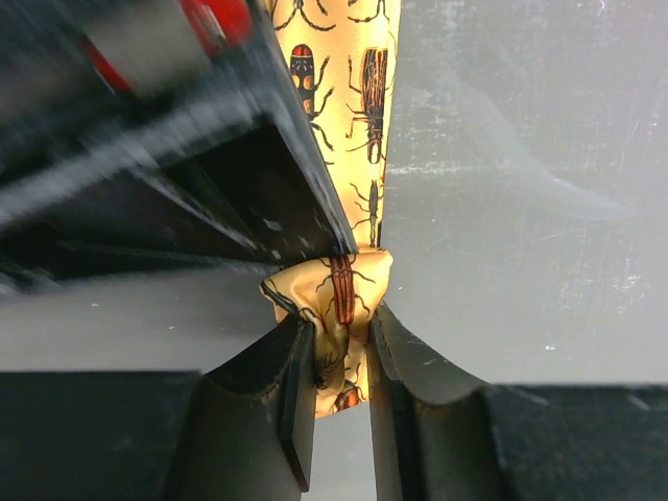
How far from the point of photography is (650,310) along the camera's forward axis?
0.17 metres

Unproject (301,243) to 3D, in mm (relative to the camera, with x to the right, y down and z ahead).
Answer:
(-10, -2, 108)

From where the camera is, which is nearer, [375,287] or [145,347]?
[375,287]

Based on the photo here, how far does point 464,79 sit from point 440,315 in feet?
0.29

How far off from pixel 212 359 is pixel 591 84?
0.17 m

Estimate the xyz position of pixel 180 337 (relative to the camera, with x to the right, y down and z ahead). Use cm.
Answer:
(-6.1, 3.3, 15.5)

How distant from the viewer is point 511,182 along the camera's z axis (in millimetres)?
148

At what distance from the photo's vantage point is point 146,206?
0.269ft

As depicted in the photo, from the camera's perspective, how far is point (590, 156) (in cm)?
14.8

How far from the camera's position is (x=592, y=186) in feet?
0.50

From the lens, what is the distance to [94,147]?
0.06 metres

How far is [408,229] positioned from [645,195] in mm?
93

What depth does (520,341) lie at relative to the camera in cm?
17.0

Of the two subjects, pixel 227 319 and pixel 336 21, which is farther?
pixel 227 319

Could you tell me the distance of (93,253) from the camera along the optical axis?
0.293 feet

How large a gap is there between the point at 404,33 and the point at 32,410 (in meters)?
0.14

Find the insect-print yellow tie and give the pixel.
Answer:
(354, 104)

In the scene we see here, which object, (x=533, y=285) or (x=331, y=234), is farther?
(x=533, y=285)
